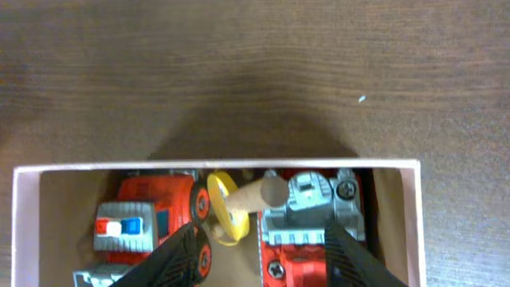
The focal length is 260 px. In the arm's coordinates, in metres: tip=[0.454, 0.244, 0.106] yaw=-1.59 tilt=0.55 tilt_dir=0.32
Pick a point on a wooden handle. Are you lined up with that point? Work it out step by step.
Wooden handle: pixel (263, 194)
Going straight down, the gripper lands at: (271, 212)
Offset right in the image ≈ 0.000 m
Offset up in the image ≈ 0.013 m
Image right, in the arm's axes = (cos(yaw), sin(yaw)) = (cos(-1.59), sin(-1.59)) = (-0.019, -1.000)
Image up, in the arm's axes = (-sin(yaw), cos(yaw)) = (1.000, -0.019)
Move = offset right · image right + offset up · image up = 0.000 · (-0.019, -1.000) + 0.013 · (1.000, -0.019) = (0.013, 0.000) m
Target = tip + move = (0.454, 0.244) + (0.013, 0.000) = (0.467, 0.244) m
Distance to move = √(0.013² + 0.000²) = 0.013 m
Lined up (within 0.02 m)? 0.013 < 0.02, so yes
